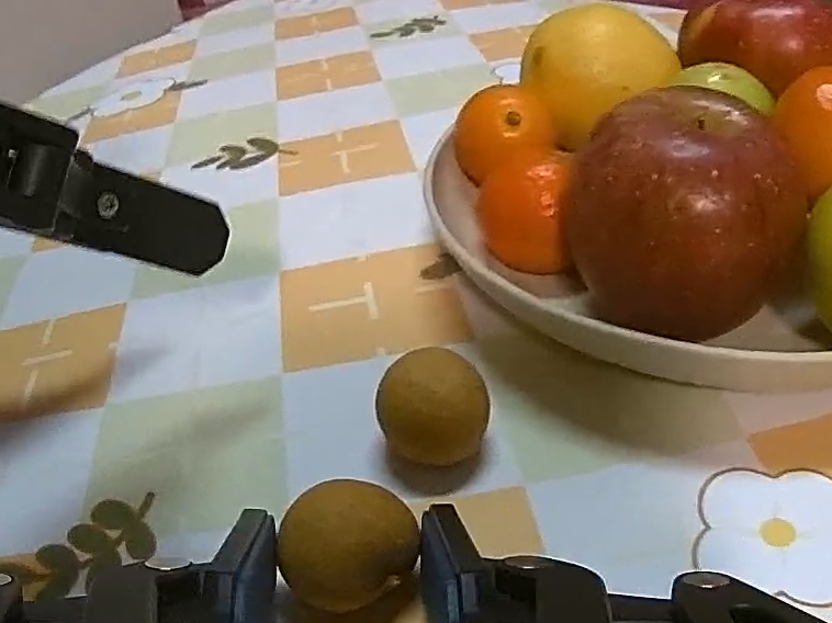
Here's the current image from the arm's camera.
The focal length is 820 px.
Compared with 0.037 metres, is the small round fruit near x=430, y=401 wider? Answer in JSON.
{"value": false}
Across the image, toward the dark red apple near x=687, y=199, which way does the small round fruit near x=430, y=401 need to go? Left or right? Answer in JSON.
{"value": "right"}
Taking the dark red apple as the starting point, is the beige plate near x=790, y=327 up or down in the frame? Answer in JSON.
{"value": "down"}
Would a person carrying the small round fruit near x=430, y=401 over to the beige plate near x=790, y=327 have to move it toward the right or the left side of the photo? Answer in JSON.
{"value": "right"}
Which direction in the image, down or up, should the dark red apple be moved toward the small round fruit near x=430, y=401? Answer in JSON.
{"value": "down"}
